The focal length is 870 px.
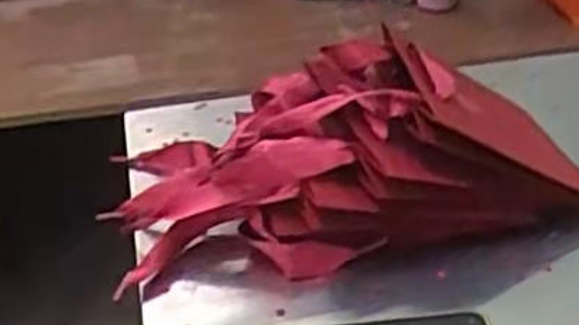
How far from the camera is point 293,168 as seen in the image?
501mm

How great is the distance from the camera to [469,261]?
0.513m

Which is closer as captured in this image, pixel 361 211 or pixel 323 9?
pixel 361 211

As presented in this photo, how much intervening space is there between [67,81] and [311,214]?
36.71 inches

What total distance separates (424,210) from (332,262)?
0.199 ft

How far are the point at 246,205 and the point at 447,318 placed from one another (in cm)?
13.3

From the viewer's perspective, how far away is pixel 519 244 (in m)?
0.517

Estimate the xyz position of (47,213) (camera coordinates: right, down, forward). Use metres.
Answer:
(-0.377, 0.079, 1.371)

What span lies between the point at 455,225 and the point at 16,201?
1.012m

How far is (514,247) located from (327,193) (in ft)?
0.401

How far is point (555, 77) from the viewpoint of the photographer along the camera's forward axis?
2.292ft

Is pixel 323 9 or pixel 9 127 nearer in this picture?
pixel 9 127

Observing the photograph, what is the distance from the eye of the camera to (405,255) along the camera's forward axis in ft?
1.669

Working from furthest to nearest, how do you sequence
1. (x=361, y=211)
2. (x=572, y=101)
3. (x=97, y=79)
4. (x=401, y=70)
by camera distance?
(x=97, y=79), (x=572, y=101), (x=401, y=70), (x=361, y=211)

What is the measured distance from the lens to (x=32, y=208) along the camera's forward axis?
1.352 metres

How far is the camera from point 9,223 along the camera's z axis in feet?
4.599

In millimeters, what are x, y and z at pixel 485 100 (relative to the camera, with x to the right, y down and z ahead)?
(123, -39, 538)

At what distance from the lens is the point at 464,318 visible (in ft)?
1.444

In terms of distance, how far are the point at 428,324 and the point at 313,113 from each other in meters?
0.148

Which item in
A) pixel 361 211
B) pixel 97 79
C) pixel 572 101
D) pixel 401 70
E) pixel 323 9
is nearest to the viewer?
pixel 361 211

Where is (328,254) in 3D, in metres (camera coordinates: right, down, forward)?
(0.022, 0.052, 0.490)

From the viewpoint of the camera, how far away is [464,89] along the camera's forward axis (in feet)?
1.730
